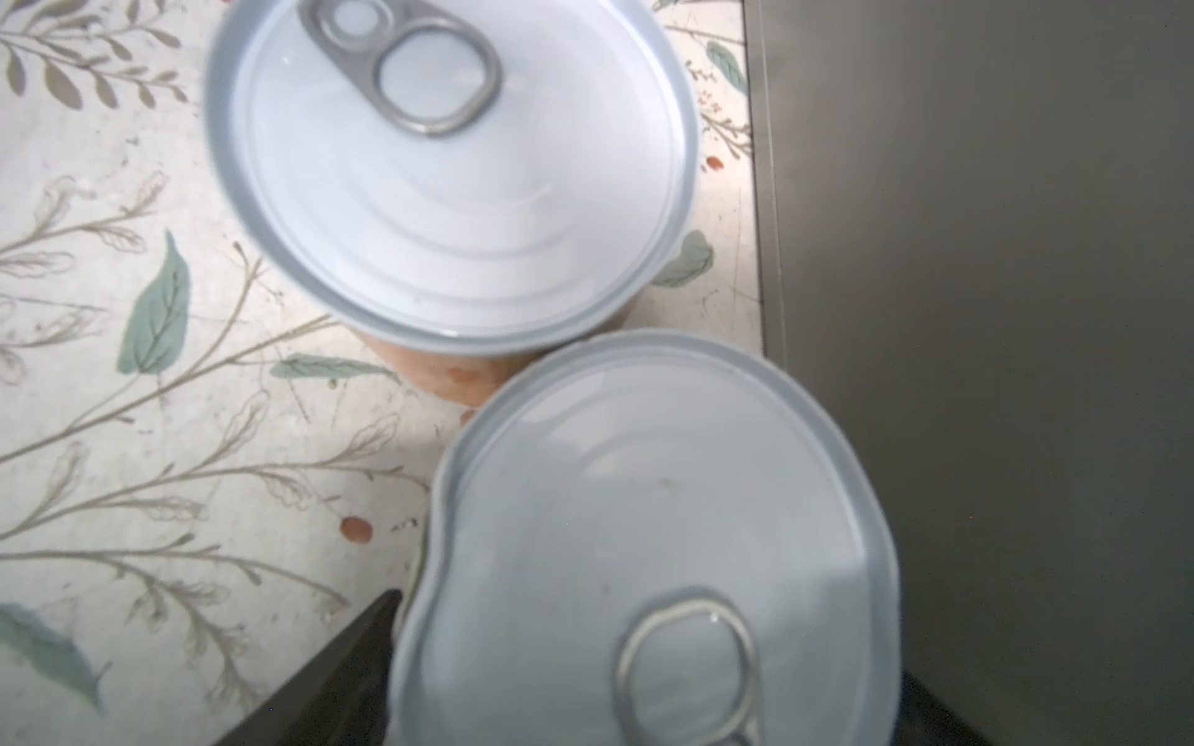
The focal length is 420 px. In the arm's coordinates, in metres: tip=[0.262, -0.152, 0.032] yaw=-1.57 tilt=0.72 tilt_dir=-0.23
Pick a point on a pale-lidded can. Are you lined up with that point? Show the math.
Pale-lidded can: pixel (454, 151)
Spot straight below the gripper: (578, 591)
Offset right in the picture ≈ -0.031 m
Offset up in the picture ≈ 0.076 m
Picture right, in the arm's axes = (cos(yaw), sin(yaw)) = (cos(-1.57), sin(-1.57)) = (0.001, -1.000)
Picture up, in the arm's axes = (-sin(yaw), cos(yaw)) = (1.000, 0.001)
Move = offset right * picture right + offset up * picture up = -0.031 * (0.001, -1.000) + 0.076 * (1.000, 0.001) = (0.076, 0.031) m
Target = tip + move = (0.262, -0.152) + (0.076, 0.031) = (0.338, -0.121) m
Length of the move = sqrt(0.076^2 + 0.031^2) = 0.082 m
Lined up (within 0.02 m)? 0.082 >= 0.02, so no
